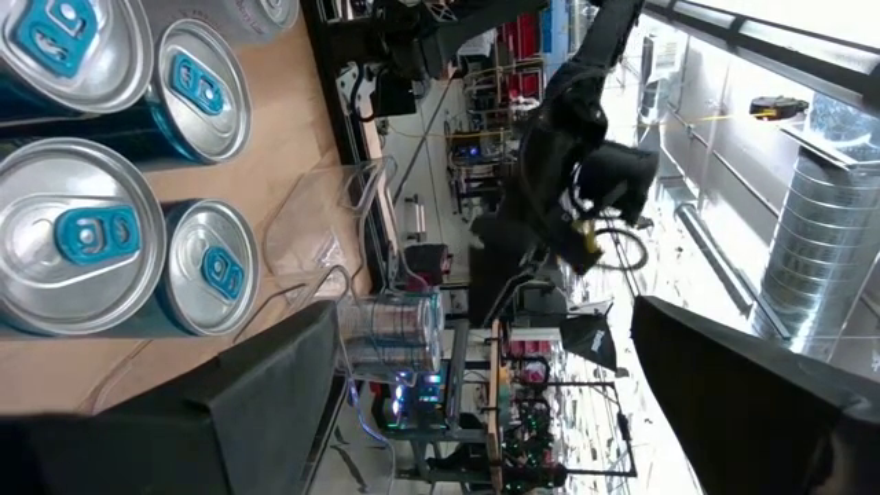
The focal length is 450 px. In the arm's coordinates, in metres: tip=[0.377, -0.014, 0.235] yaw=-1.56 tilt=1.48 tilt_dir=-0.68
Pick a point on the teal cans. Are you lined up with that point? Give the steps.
Teal cans: at (83, 248)
Going straight down, the gripper lands at: (103, 340)
Gap right in the image ~ -0.016 m
Gap up in the image ~ 0.020 m
Image right, in the arm's axes = (cos(yaw), sin(yaw)) = (cos(-1.56), sin(-1.56)) = (0.011, -1.000)
Image up, in the arm's axes = (-sin(yaw), cos(yaw)) = (1.000, 0.011)
Move = gap right * image right + gap up * image up = -0.016 * (0.011, -1.000) + 0.020 * (1.000, 0.011) = (0.020, 0.016) m
Target = tip + move = (0.377, -0.014) + (0.020, 0.016) = (0.397, 0.002) m
Distance to move = sqrt(0.020**2 + 0.016**2) = 0.026 m
Lined up (within 0.02 m)? 0.026 >= 0.02, so no
